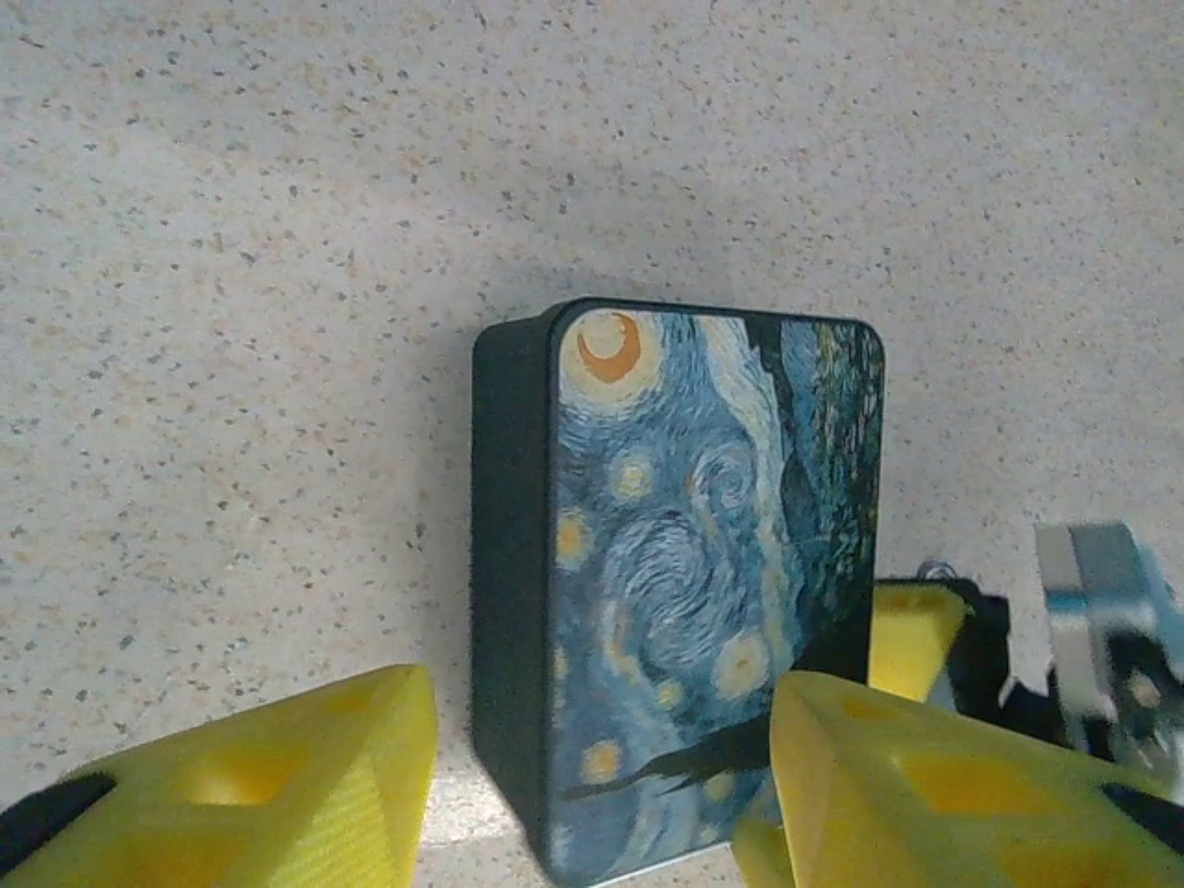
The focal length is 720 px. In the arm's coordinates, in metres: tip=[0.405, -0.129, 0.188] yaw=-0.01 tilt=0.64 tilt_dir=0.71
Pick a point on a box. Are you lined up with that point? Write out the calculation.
Box: pixel (703, 555)
Spot straight below the gripper: (356, 513)
Offset right in the image ≈ 0.089 m
Offset up in the image ≈ -0.009 m
Image right, in the arm's axes = (cos(yaw), sin(yaw)) = (cos(-0.01), sin(-0.01)) = (1.000, -0.010)
Image up, in the arm's axes = (-sin(yaw), cos(yaw)) = (0.010, 1.000)
Move = offset right * image right + offset up * image up = 0.089 * (1.000, -0.010) + (-0.009) * (0.010, 1.000) = (0.089, -0.010) m
Target = tip + move = (0.405, -0.129) + (0.089, -0.010) = (0.494, -0.139) m
Length of the move = sqrt(0.089^2 + (-0.010)^2) = 0.090 m
Lined up (within 0.02 m)? 0.090 >= 0.02, so no
